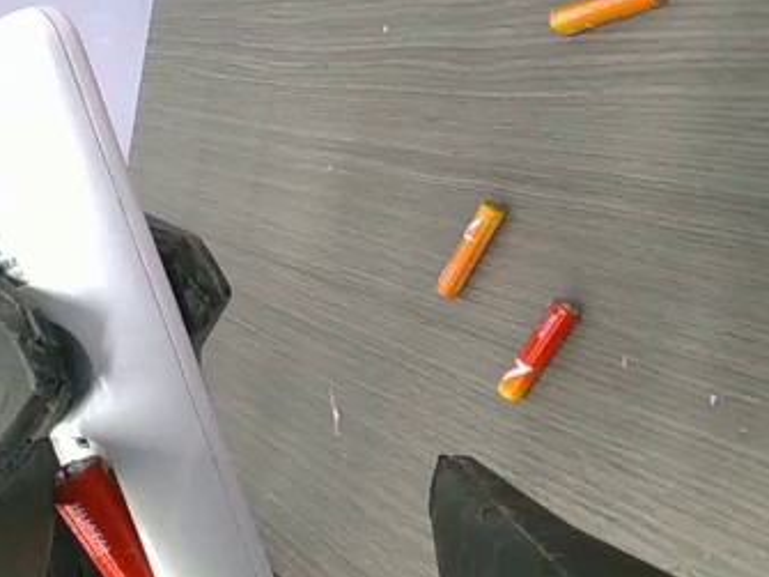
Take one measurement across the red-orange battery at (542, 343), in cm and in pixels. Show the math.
Physical size ≈ 4.3 cm
Opposite edges: (506, 398), (570, 303)
Size in pixels = sqrt((570 - 506)^2 + (398 - 303)^2) = 115 px
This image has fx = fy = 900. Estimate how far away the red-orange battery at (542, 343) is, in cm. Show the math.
Distance from the camera = focal length * physical size / size in pixels = 900 * 4.3 / 115 = 33.7 cm
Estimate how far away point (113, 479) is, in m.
0.152
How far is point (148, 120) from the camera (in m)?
0.647
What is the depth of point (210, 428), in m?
0.147
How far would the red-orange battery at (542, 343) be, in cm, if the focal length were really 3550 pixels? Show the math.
Distance from the camera = focal length * physical size / size in pixels = 3550 * 4.3 / 115 = 132.7 cm
